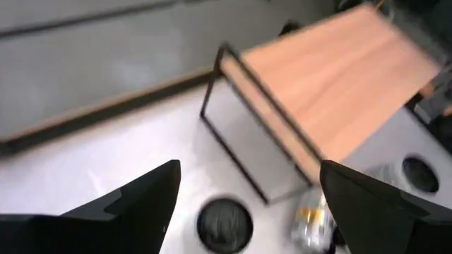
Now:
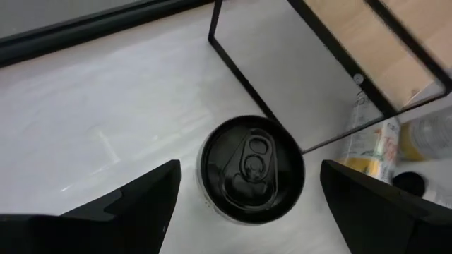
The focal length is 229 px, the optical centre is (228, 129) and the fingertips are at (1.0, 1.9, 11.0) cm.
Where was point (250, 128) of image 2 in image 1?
[224, 202]
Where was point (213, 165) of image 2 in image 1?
[204, 222]
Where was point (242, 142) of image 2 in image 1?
[219, 211]
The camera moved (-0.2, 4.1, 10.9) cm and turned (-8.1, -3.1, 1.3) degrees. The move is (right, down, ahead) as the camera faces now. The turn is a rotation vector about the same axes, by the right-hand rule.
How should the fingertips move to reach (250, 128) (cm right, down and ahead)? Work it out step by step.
In image 1: (224, 202)
Lens distortion: small
With the camera's turn undone = (224, 202) rotated by (8.1, 3.1, -1.3) degrees = (238, 168)
Shift in y = 168 - 128 = 40 px
Pixels from centre = 168 - 129 = 39 px
Depth = (focal length × move down - pixels from centre × move ahead) / shift = (229 × 4.1 - 39 × 10.9) / 40 = (938.9 - 425.1) / 40 = 513.8 / 40 = 12.8 cm
Right of the camera = (x - centre x) × depth / focal length = (250 - 228) × 12.8 / 229 = 1.2 cm
Down from the camera = (y - centre y) × depth / focal length = (128 - 129) × 12.8 / 229 = -0.1 cm
From the fingertips = (right, down, depth) - fingertips = (1.2, -0.1, 12.8) - (1.0, 1.9, 11.0) = (0.2, -2.0, 1.8) cm
Would closing now pinch that exact spot? no
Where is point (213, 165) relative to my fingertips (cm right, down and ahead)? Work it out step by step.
In image 1: (204, 222)
Lens distortion: small, but there's too little parallax to triangulate reliably
Estimated depth ≈ 11.9 cm
Right of the camera = (x - centre x) × depth / focal length = (213 - 228) × 11.9 / 229 = -0.8 cm
Down from the camera = (y - centre y) × depth / focal length = (165 - 129) × 11.9 / 229 = 1.9 cm
From the fingertips = (right, down, depth) - fingertips = (-0.8, 1.9, 11.9) - (1.0, 1.9, 11.0) = (-1.8, 0.0, 0.9) cm
Would closing now pinch that exact spot? maybe
